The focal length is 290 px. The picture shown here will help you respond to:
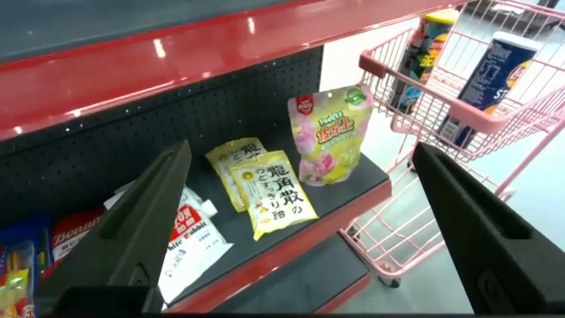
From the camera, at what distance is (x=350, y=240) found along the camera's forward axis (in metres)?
0.950

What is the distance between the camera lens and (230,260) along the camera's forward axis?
50.9 cm

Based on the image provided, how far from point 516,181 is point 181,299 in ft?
4.921

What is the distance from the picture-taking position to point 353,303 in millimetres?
940

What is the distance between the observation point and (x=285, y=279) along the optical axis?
87.8 centimetres

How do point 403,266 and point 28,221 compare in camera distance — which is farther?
point 403,266

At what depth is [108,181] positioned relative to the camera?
591 mm

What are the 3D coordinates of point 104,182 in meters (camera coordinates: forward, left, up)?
(0.588, 0.361, -0.037)

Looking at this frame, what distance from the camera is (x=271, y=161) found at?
2.110ft

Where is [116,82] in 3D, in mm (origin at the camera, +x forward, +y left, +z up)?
(195, 112, 55)

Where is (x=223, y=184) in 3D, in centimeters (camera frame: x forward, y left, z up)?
(61.8, 12.4, -4.3)

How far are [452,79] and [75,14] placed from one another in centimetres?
83.4

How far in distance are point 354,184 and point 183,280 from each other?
0.383 meters

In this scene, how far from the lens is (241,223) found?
0.557 m

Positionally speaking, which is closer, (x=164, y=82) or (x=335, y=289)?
(x=164, y=82)

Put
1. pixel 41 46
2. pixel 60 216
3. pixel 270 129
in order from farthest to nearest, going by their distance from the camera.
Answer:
pixel 270 129 > pixel 60 216 > pixel 41 46

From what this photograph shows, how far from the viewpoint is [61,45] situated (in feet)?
0.587

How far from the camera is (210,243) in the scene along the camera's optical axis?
20.06 inches

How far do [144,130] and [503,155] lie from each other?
1620 millimetres

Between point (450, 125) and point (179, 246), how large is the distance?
1.714 feet

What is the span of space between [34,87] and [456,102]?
54.2cm

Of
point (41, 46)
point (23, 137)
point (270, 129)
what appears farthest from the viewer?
point (270, 129)

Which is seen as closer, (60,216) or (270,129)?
(60,216)
